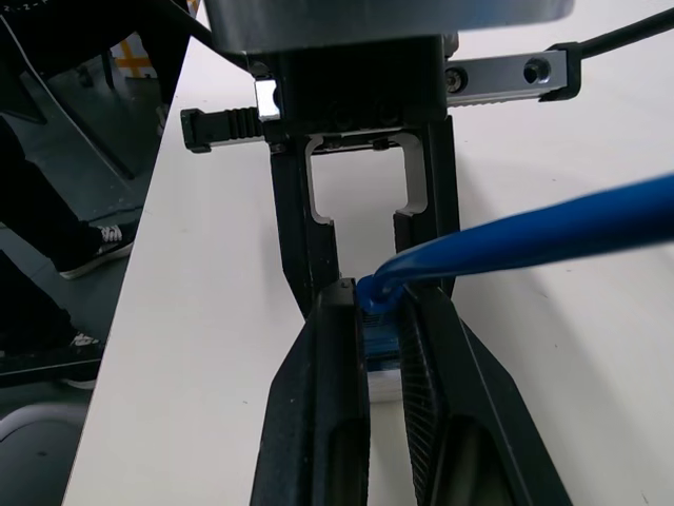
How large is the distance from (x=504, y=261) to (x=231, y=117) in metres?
0.10

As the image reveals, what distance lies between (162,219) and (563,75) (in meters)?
0.19

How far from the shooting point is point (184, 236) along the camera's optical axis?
0.684ft

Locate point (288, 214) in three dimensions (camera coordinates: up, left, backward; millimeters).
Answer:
(10, 12, -115)

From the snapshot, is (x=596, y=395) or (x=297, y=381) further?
(x=596, y=395)

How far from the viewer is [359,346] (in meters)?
0.07

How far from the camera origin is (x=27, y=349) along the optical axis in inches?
33.95

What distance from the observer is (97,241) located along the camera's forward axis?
40.38 inches

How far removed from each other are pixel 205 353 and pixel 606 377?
0.495 ft

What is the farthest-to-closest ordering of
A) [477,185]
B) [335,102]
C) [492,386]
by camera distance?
[477,185], [335,102], [492,386]

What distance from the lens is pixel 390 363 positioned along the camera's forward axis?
0.355ft

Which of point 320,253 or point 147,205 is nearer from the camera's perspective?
point 320,253

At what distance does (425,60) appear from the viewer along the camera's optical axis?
9.8 cm

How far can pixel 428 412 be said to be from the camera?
64 millimetres

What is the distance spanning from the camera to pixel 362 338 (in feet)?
0.24

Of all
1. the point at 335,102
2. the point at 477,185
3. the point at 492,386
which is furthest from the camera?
the point at 477,185

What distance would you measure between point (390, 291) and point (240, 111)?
0.08m

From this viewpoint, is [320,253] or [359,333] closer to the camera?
[359,333]

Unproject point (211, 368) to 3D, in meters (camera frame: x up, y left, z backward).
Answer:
(-0.046, 0.047, -0.164)

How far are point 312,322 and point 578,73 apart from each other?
0.11 m

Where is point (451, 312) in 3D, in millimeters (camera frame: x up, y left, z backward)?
(-11, -22, -75)

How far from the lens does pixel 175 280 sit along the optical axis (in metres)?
0.19
